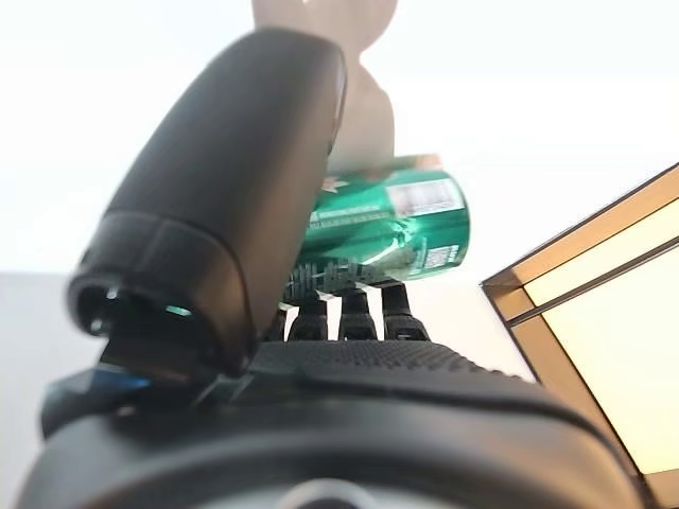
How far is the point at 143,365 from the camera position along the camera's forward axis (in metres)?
0.05

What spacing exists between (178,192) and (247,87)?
30 mm

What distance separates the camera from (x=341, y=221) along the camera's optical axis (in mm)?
109

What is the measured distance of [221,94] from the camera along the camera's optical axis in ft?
0.21

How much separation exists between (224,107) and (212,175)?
0.055ft

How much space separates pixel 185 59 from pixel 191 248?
0.311ft

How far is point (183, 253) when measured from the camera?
4.7 cm

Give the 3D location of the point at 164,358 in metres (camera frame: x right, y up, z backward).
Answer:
(-0.024, -0.017, -0.053)

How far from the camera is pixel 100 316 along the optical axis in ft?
0.17

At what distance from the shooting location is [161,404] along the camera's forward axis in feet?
0.17

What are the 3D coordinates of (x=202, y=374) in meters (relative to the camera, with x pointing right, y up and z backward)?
(-0.019, -0.020, -0.053)

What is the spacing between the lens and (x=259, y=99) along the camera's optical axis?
6.5 cm

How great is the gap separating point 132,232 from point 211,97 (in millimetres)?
32

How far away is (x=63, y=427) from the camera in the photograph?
0.05 metres
